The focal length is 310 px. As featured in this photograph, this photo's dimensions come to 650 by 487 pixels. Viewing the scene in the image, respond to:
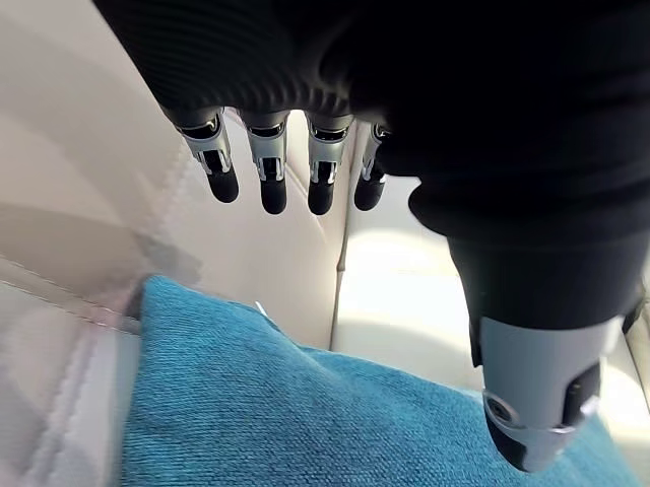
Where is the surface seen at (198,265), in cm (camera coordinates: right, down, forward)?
(-7.8, 0.7, 17.7)

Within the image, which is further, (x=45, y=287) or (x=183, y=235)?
(x=183, y=235)

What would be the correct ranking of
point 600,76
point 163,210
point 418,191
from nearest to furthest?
point 600,76, point 418,191, point 163,210

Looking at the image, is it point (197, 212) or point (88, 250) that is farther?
point (197, 212)

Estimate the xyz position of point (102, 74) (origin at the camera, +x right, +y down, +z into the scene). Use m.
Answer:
(-0.105, -0.082, 0.139)

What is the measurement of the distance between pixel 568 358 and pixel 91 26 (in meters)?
0.212

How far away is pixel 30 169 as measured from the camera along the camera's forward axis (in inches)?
4.41

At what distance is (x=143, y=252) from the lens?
14.8 cm

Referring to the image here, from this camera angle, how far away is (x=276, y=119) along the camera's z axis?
0.103m

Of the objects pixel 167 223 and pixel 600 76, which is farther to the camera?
pixel 167 223

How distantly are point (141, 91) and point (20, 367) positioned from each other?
0.133 metres

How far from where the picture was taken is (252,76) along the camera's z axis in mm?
66

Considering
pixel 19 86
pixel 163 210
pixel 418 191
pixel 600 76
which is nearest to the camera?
pixel 600 76

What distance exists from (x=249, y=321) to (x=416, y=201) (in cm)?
11.9

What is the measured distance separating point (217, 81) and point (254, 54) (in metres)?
0.016

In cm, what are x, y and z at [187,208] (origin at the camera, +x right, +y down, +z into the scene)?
(-8.3, -2.6, 17.5)

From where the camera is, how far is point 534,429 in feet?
0.261

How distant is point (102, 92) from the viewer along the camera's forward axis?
0.456ft

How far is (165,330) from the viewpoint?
0.139 m

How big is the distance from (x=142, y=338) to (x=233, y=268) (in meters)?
0.076

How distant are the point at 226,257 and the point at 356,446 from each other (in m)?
0.135

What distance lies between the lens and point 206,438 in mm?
113

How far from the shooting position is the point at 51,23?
0.398 feet
